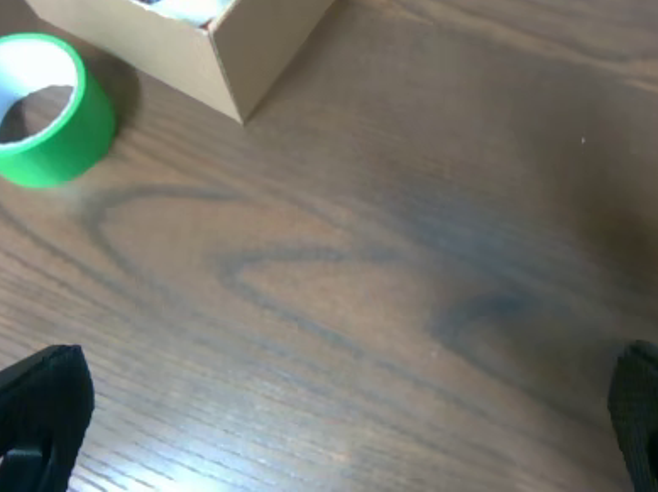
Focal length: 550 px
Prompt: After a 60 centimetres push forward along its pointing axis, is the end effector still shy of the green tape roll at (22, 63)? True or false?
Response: false

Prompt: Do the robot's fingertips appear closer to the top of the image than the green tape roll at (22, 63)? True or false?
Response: false

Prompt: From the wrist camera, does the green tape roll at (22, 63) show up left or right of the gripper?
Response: left

